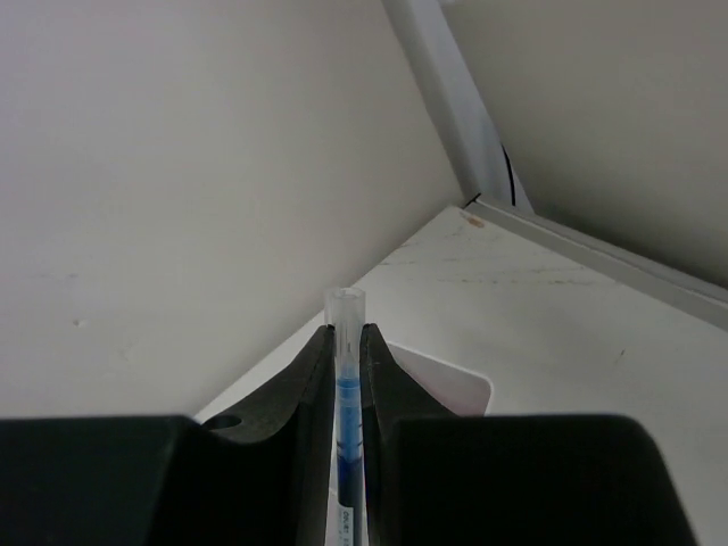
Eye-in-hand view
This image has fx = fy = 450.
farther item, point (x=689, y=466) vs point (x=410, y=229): point (x=410, y=229)
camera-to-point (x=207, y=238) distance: 0.48m
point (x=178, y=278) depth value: 0.48m
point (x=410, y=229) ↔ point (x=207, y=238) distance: 0.26m
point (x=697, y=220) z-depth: 0.39m
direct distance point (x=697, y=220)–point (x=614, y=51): 0.17m
